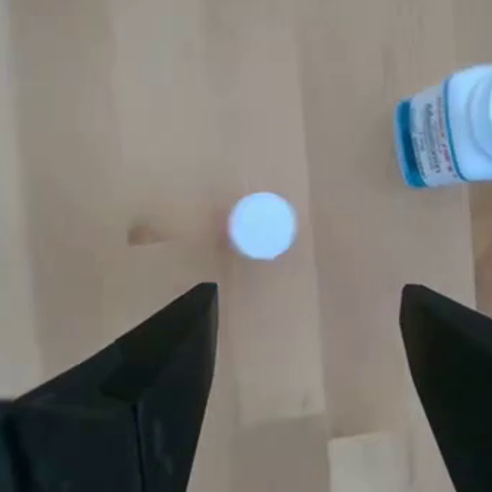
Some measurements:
> Turning the photo upside down by flipping it top to bottom, on which side would the small white-capped bottle located at [472, 126] appear, left or right?
right
> As the camera sees it, are both 'the gripper isn't left of the small white-capped bottle located at [472, 126]' and 'the small white-capped bottle located at [472, 126] isn't right of the gripper' true?
no
